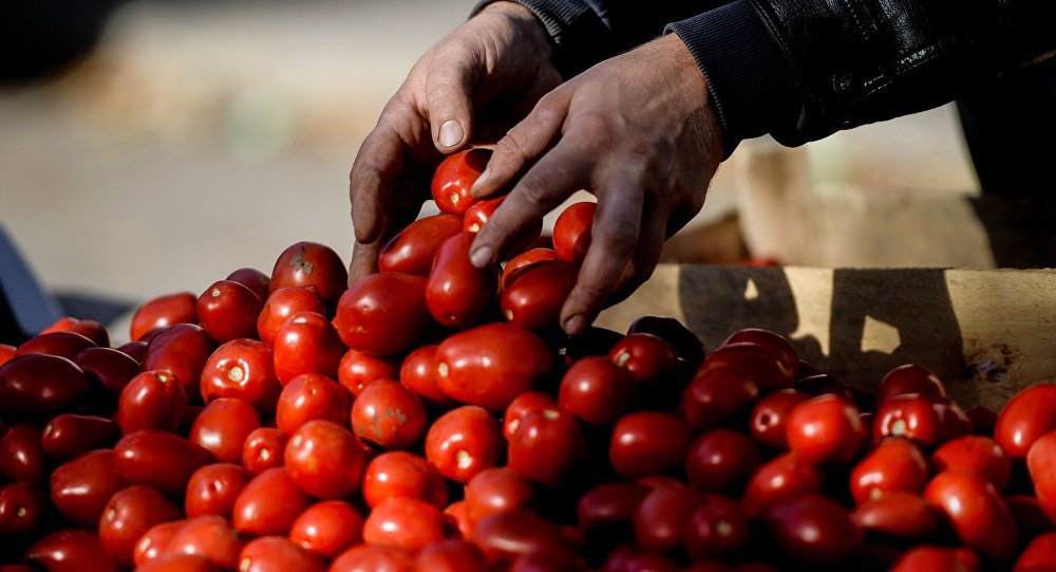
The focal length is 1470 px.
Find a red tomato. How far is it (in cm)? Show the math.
Position in the image: (492, 365)
Endpoints: (436, 371), (552, 356)
Size in the image = √((552 - 436)² + (371 - 356)²) = 117 px
True size ≈ 6.5 cm
Depth = focal length × true size / size in the image = 1470 × 6.5 / 117 = 81.7 cm
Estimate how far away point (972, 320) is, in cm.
103.0
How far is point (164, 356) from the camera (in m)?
0.929
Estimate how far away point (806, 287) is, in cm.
112.6
